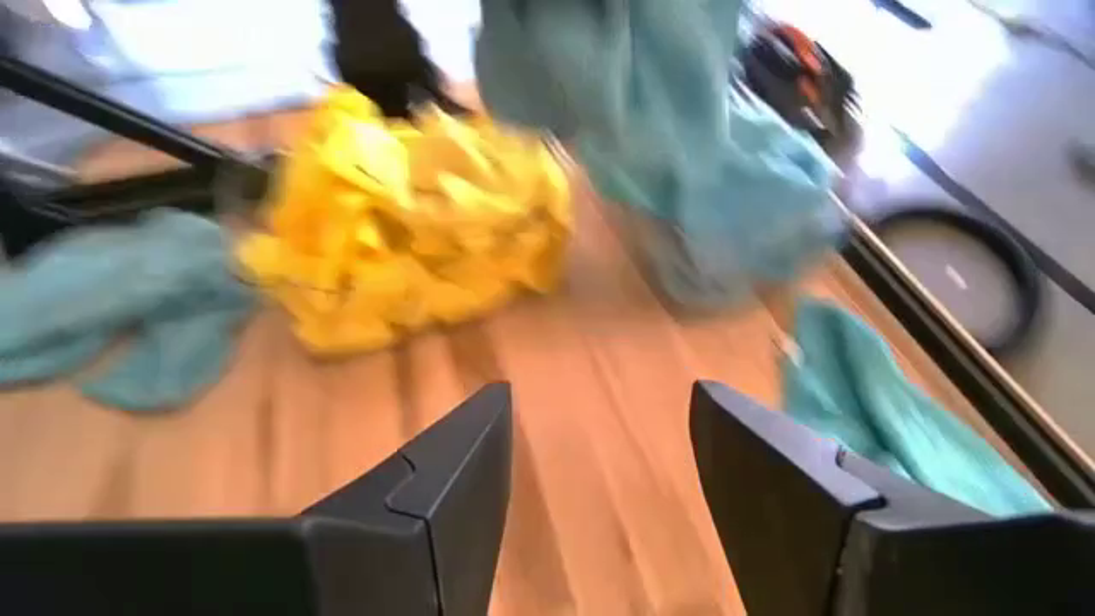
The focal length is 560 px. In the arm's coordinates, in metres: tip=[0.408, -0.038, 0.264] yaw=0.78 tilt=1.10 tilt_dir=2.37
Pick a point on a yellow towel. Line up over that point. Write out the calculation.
Yellow towel: at (420, 211)
Where the gripper would land: below the picture
Offset right in the picture ≈ -0.117 m
Offset up in the picture ≈ 0.259 m
Picture right, in the arm's axes = (cos(yaw), sin(yaw)) = (cos(0.78), sin(0.78)) = (0.711, 0.703)
Picture up, in the arm's axes = (-sin(yaw), cos(yaw)) = (-0.703, 0.711)
Move = offset right * picture right + offset up * picture up = -0.117 * (0.711, 0.703) + 0.259 * (-0.703, 0.711) = (-0.265, 0.102) m
New position = tip + move = (0.408, -0.038) + (-0.265, 0.102) = (0.143, 0.064) m
Distance to move = sqrt((-0.265)^2 + 0.102^2) = 0.284 m
Already lined up (within 0.02 m)? 0.284 >= 0.02, so no
